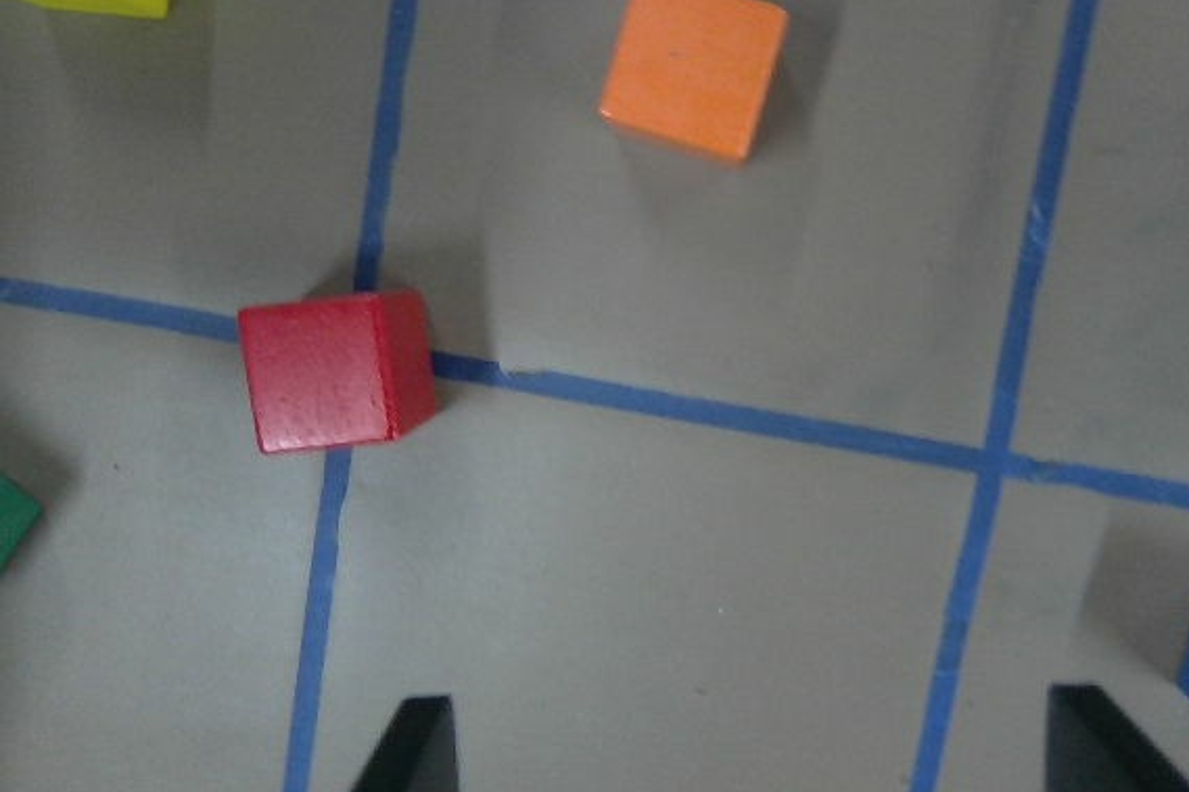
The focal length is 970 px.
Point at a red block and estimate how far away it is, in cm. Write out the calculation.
Location: (337, 366)
Endpoints: (249, 382), (430, 360)
Apparent span = √((430 − 249)² + (382 − 360)²) = 182 px
True span ≈ 6.3 cm
Distance = focal length × true span ÷ apparent span = 970 × 6.3 ÷ 182 = 33.6 cm
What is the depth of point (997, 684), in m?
0.38
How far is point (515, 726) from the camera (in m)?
0.39
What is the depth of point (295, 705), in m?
0.39
